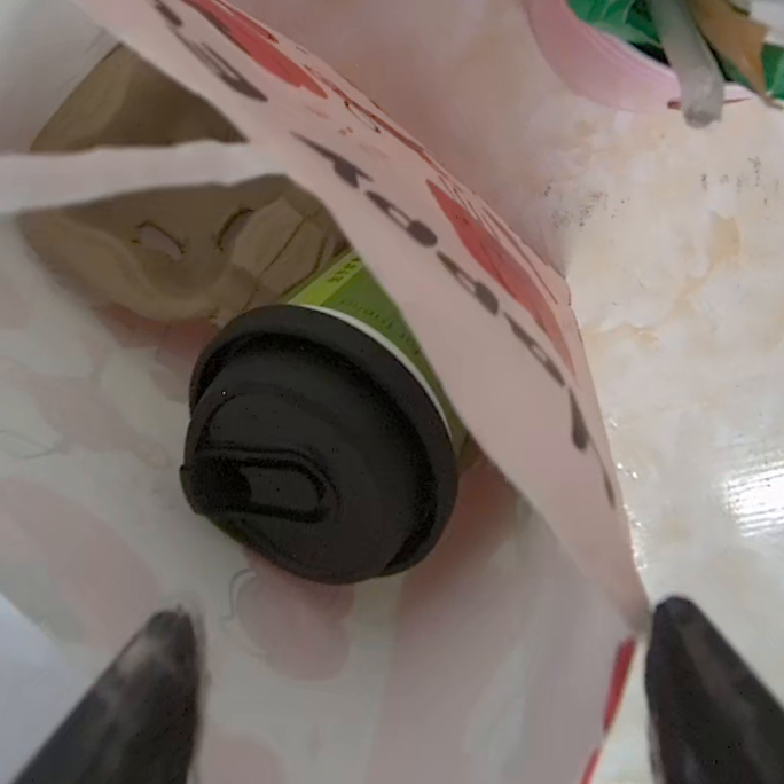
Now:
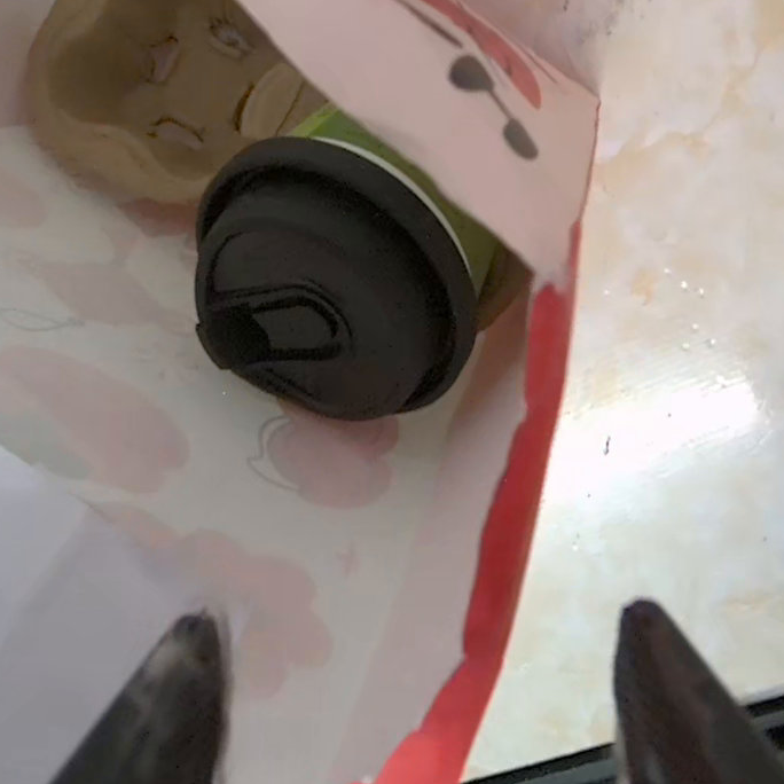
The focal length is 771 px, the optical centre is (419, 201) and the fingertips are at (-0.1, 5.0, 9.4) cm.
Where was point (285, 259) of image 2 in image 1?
[286, 425]
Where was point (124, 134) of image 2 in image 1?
[114, 241]
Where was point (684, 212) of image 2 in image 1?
[627, 397]
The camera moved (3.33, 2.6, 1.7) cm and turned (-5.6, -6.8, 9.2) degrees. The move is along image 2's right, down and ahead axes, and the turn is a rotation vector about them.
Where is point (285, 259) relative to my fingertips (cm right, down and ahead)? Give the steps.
In image 1: (286, 425)
Lens distortion: small
With the camera's turn undone = (286, 425) rotated by (5.6, 6.8, -9.2) degrees = (411, 354)
Shift in x = 411 - 285 = 126 px
Pixels from centre = 411 - 419 = -8 px
Depth = (focal length · move right - pixels from centre · move ahead) / shift = (771 · 3.33 - (-8) · 1.7) / 126 = (2567.43 - (-13.6)) / 126 = 2581.03 / 126 = 20.5 cm
Right of the camera = (x - centre x) · depth / focal length = (285 - 419) · 20.5 / 771 = -3.6 cm
Down from the camera = (y - centre y) · depth / focal length = (259 - 201) · 20.5 / 771 = 1.5 cm
Offset = (right, down, depth) - fingertips = (-3.6, 1.5, 20.5) - (-0.1, 5.0, 9.4) = (-3.5, -3.5, 11.1) cm
Would closing now pinch that exact spot? no
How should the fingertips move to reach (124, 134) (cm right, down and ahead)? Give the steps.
In image 1: (114, 241)
Lens distortion: small
With the camera's turn undone = (114, 241) rotated by (5.6, 6.8, -9.2) degrees = (220, 205)
Shift in x = 220 - 124 = 96 px
Pixels from centre = 220 - 419 = -199 px
Depth = (focal length · move right - pixels from centre · move ahead) / shift = (771 · 3.33 - (-199) · 1.7) / 96 = (2567.43 - (-338.3)) / 96 = 2905.73 / 96 = 30.3 cm
Right of the camera ≈ -11.6 cm
Down from the camera ≈ -2.4 cm
Offset = (right, down, depth) - fingertips = (-11.6, -2.4, 30.3) - (-0.1, 5.0, 9.4) = (-11.5, -7.4, 20.9) cm
Would closing now pinch that exact spot? no
